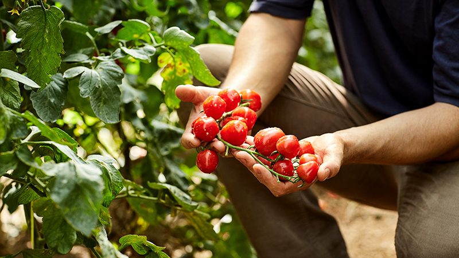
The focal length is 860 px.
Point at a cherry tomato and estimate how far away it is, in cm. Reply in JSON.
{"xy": [267, 140], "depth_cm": 113.4}
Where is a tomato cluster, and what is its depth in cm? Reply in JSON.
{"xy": [266, 141], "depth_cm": 113.6}
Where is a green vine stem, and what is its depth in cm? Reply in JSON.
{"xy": [258, 160], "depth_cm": 113.0}
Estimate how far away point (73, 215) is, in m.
0.88
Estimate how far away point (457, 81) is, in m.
1.26
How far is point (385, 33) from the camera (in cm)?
141.1
